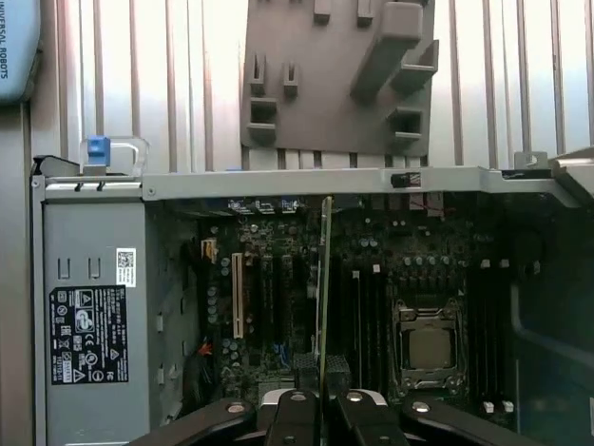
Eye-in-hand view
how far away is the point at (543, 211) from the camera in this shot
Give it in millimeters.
About 327 mm.
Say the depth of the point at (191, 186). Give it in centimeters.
About 24.5 cm.
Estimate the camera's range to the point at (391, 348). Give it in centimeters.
About 39.6 cm.
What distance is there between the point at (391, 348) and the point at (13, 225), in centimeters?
About 42.8 cm.
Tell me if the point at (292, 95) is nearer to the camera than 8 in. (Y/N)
N.
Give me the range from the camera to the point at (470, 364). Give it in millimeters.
About 397 mm.
